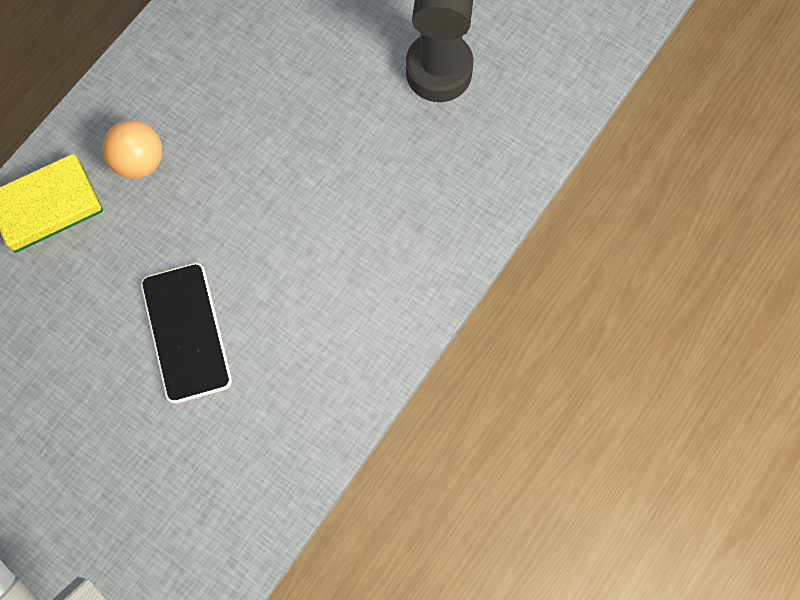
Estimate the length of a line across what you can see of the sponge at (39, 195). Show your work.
True span ≈ 7.7 cm
Edges: (29, 173), (56, 232)
Span in pixels = sqrt((56 - 29)^2 + (232 - 173)^2) = 65 px
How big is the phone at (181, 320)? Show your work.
True span ≈ 15.1 cm
Edges: (170, 270), (200, 396)
Span in pixels = sqrt((200 - 170)^2 + (396 - 270)^2) = 130 px
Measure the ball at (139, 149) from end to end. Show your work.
True span ≈ 6.4 cm
Edges: (102, 149), (161, 149)
Span in pixels = 161 - 102 = 59 px
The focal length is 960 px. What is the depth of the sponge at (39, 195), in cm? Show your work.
Depth = focal length * true span / span in pixels = 960 * 7.7 / 65 = 113.7 cm
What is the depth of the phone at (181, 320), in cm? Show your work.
Depth = focal length * true span / span in pixels = 960 * 15.1 / 130 = 111.5 cm
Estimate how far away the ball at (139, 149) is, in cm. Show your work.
Depth = focal length * true span / span in pixels = 960 * 6.4 / 59 = 104.1 cm
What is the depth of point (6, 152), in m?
2.063
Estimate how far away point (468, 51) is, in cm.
113.5
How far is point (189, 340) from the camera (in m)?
1.064
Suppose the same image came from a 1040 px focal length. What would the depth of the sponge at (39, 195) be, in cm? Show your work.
Depth = focal length * true span / span in pixels = 1040 * 7.7 / 65 = 123.2 cm
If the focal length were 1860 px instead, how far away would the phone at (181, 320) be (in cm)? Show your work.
Depth = focal length * true span / span in pixels = 1860 * 15.1 / 130 = 216.0 cm
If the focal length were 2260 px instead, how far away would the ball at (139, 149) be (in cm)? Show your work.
Depth = focal length * true span / span in pixels = 2260 * 6.4 / 59 = 245.2 cm
